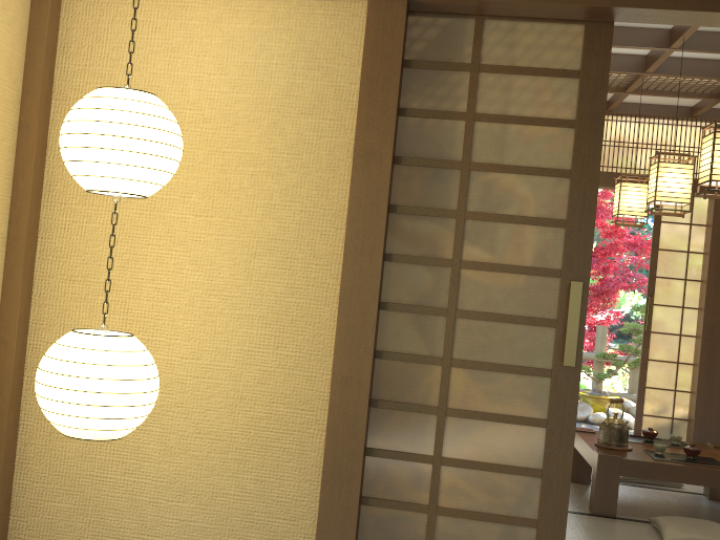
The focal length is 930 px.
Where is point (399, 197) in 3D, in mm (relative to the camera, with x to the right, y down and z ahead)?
(144, -268, 3454)

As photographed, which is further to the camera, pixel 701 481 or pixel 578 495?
pixel 578 495

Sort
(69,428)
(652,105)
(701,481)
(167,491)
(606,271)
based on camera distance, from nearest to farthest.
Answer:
(69,428) < (167,491) < (701,481) < (652,105) < (606,271)

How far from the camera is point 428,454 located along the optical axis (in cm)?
343

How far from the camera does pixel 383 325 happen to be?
3.45 m

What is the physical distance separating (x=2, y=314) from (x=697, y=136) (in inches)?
269

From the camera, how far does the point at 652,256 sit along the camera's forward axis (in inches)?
338

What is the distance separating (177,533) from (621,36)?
14.7 feet

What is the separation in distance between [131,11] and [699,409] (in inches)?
260

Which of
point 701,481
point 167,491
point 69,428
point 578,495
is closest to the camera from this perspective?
point 69,428

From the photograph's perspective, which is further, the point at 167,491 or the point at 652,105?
the point at 652,105

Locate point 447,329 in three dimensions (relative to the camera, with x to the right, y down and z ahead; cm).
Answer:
(32, 22, 343)

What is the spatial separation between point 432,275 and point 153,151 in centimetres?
125

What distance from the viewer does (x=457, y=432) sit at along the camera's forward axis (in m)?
3.43

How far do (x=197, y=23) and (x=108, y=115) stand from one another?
3.20 feet

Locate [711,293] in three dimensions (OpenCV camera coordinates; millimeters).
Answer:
(3054, 200, 8364)

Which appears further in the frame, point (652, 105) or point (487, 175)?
point (652, 105)

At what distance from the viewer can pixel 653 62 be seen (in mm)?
6674

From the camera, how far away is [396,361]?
345cm

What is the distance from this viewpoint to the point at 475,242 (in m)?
3.43

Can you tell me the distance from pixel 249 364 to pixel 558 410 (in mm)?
1121

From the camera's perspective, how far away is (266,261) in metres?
3.36

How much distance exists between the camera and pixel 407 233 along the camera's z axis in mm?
3448
